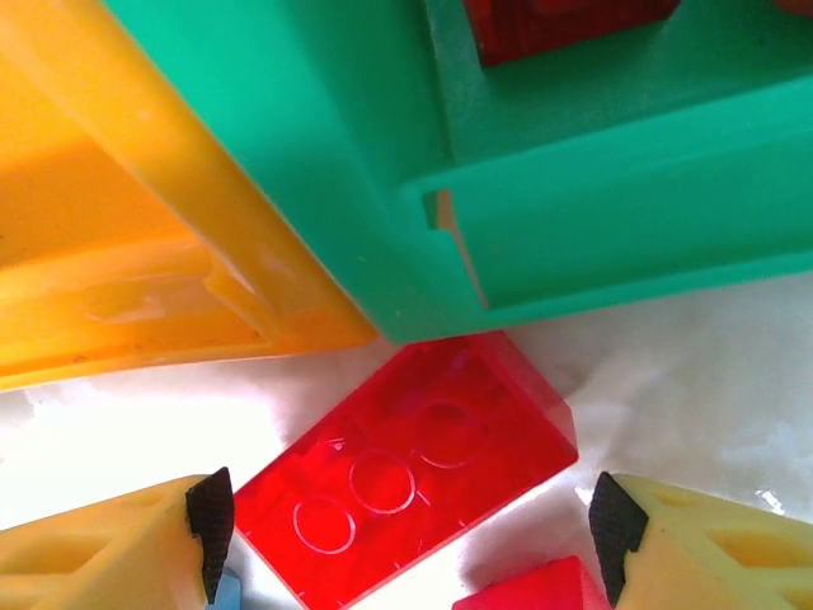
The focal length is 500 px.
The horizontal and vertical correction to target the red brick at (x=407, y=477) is 0.1 cm left and 0.5 cm up.
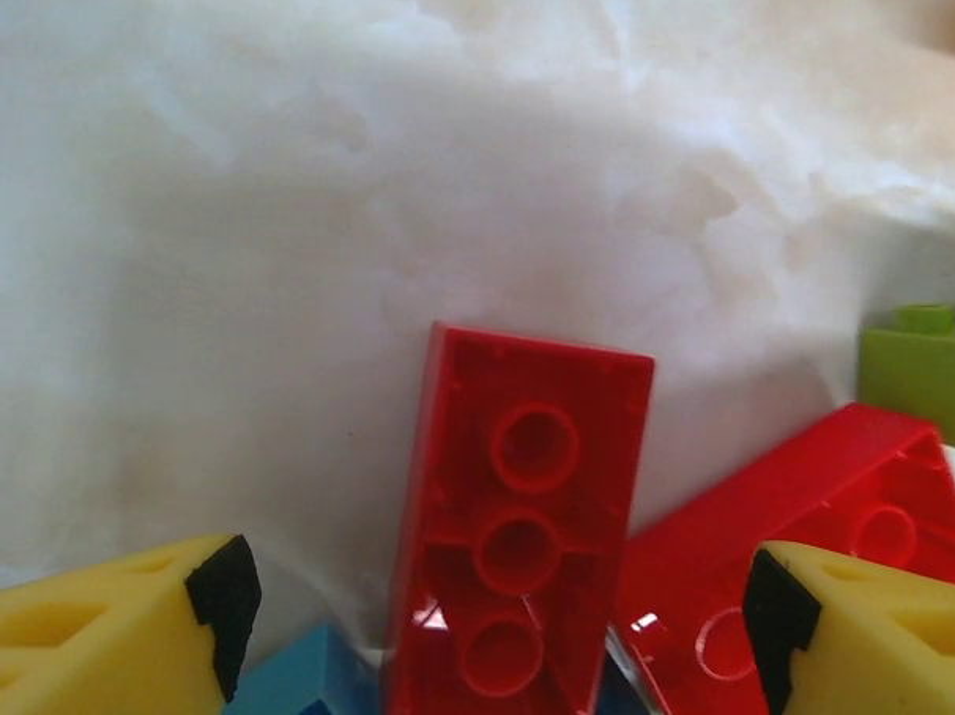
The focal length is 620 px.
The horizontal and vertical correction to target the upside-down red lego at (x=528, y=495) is 0.4 cm right and 1.0 cm up.
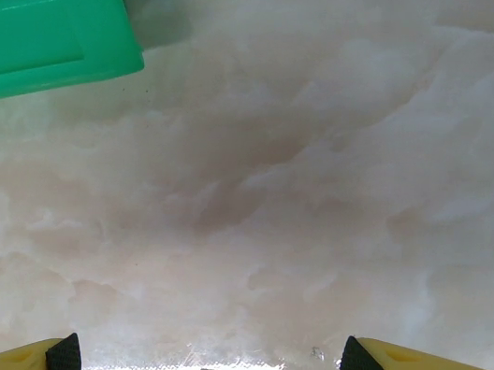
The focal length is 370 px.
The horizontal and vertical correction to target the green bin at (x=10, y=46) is 5.7 cm left and 7.1 cm up.
